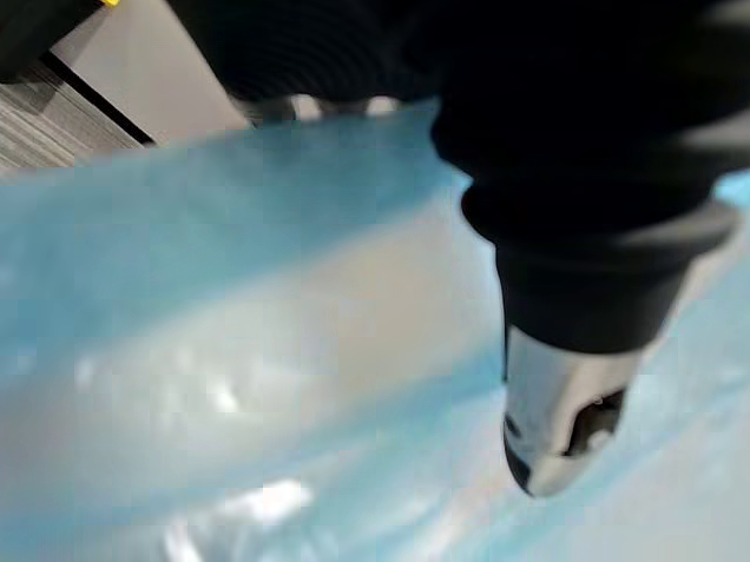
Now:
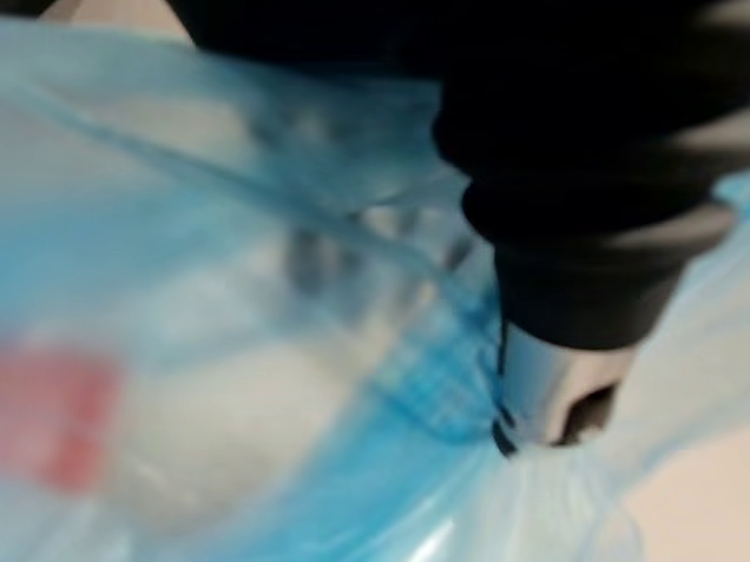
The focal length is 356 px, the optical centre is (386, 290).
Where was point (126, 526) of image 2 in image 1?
out of view
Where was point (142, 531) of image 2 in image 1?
out of view
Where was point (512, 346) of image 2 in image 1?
on the gripper
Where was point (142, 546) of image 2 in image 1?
out of view
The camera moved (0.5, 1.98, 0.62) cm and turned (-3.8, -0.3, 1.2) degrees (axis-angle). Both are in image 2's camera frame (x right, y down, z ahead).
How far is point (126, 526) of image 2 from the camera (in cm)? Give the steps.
Same point in image 1: out of view, so can't triangulate
Depth ≈ 14.1 cm
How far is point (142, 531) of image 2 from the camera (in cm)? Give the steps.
Same point in image 1: out of view, so can't triangulate
Depth ≈ 14.1 cm
